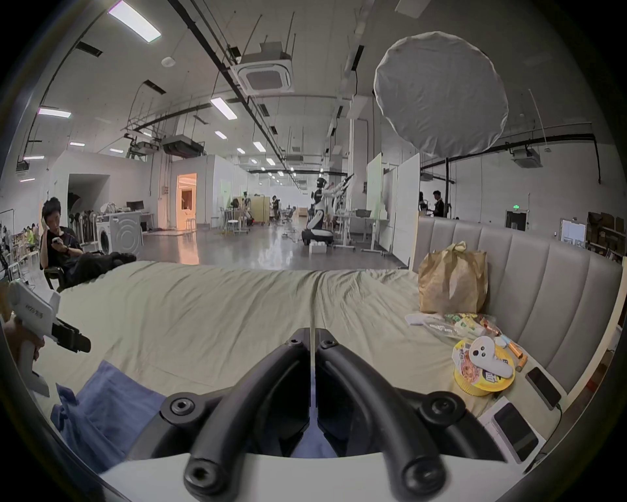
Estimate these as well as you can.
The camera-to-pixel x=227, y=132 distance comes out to 598.9 centimetres.
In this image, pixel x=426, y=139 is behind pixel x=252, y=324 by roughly 37.8 centimetres.
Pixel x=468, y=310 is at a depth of 46.4 centimetres.
